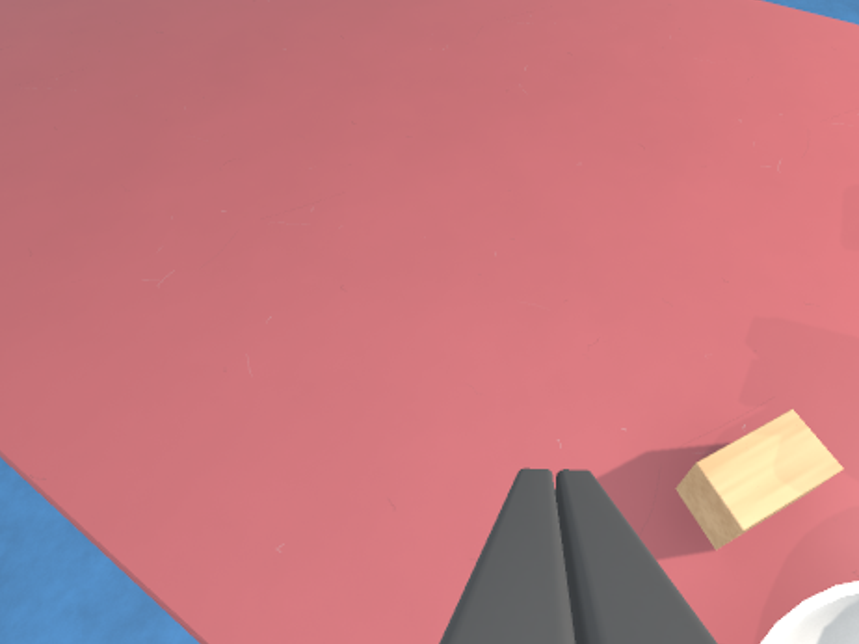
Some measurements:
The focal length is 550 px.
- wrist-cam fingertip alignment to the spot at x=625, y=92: Right by 3.1 inches, then up by 2.9 inches.
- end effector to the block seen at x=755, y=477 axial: 3.7 inches.
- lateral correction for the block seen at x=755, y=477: Right.
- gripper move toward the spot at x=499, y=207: Left by 0.4 inches, then up by 0.2 inches, then forward by 9.8 inches.
